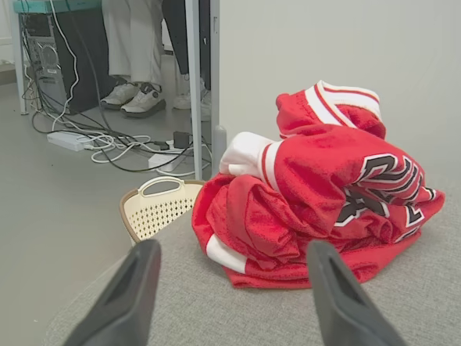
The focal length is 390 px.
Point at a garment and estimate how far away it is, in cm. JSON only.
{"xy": [327, 186], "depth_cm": 26.1}
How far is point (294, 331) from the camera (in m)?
0.27
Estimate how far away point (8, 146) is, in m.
1.67
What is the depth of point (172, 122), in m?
1.82
